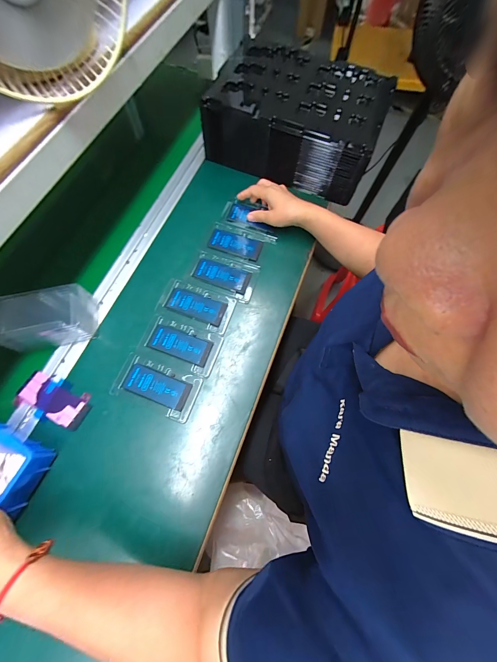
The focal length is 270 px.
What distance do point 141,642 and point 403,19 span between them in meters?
2.74

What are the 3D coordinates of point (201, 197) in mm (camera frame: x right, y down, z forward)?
(-102, -287, 574)

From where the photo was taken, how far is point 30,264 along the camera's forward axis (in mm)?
624

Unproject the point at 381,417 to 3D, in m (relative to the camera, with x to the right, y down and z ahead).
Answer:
(0.088, 0.058, 0.177)

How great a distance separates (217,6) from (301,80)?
21.6cm

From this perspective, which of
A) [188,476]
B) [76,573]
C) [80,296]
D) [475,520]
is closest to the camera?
[475,520]

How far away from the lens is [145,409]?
0.41m

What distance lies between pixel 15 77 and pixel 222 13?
48.3 centimetres

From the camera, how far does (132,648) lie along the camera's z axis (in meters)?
0.23

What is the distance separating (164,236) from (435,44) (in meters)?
0.71

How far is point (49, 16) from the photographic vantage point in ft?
0.88

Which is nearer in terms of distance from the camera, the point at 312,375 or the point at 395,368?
the point at 395,368

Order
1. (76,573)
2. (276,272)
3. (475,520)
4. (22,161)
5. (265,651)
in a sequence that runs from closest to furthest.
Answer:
(475,520) → (265,651) → (76,573) → (22,161) → (276,272)

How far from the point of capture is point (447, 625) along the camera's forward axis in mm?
123

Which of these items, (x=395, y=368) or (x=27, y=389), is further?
(x=27, y=389)

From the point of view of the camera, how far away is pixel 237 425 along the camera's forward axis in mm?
418

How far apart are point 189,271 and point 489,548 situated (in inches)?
19.00

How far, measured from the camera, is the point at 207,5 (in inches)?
19.54

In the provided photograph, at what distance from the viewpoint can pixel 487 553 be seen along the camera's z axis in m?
0.12

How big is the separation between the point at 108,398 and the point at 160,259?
26.9 centimetres

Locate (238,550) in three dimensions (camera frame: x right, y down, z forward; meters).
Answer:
(-0.021, 0.452, 0.548)

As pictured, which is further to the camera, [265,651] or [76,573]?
[76,573]

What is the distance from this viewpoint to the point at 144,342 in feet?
1.47
